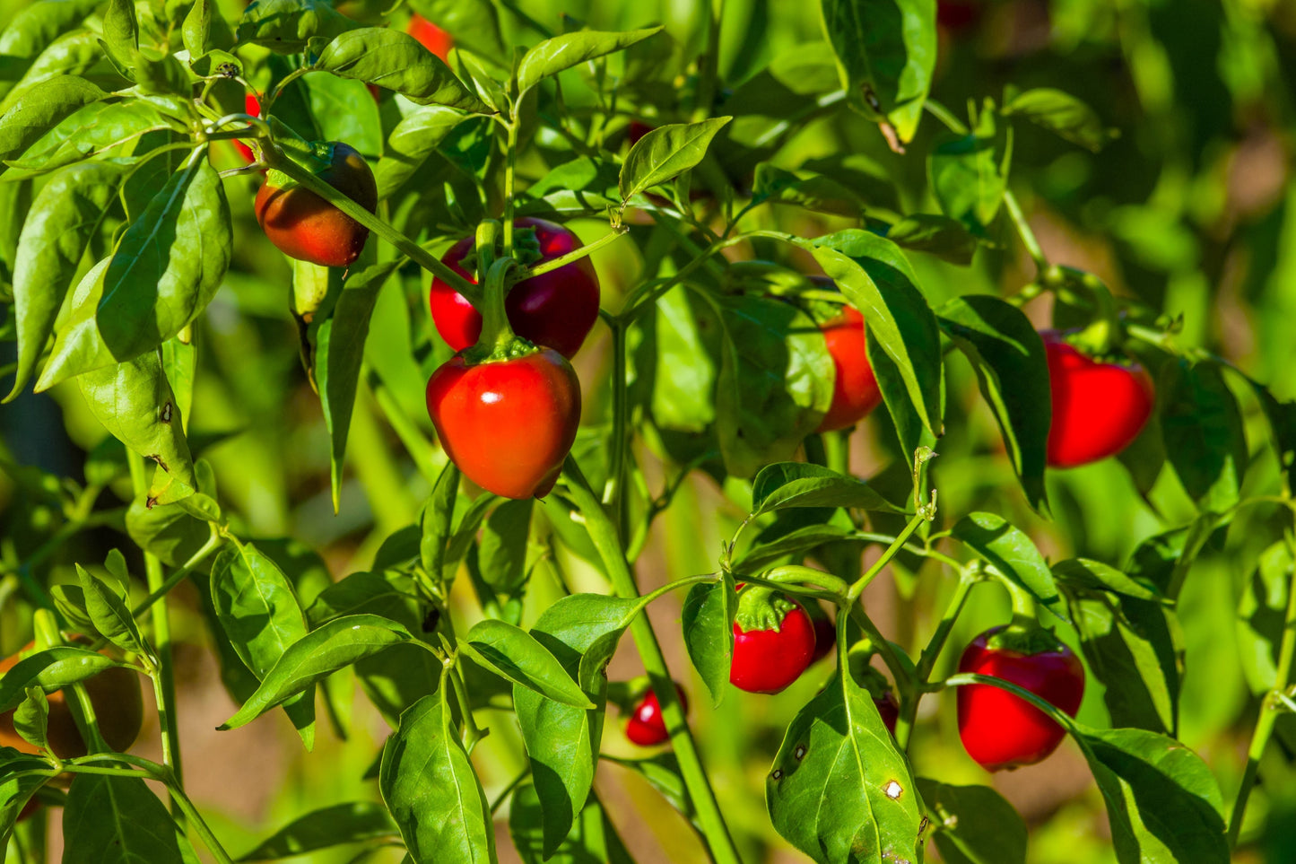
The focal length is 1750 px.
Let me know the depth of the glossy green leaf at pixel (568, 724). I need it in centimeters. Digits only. 33.3
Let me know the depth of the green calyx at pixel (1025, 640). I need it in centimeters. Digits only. 39.5
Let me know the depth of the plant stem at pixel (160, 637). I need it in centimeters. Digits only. 41.2
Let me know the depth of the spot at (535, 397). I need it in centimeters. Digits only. 32.5
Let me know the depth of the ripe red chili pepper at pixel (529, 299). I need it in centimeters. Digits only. 34.8
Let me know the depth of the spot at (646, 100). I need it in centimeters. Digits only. 44.0
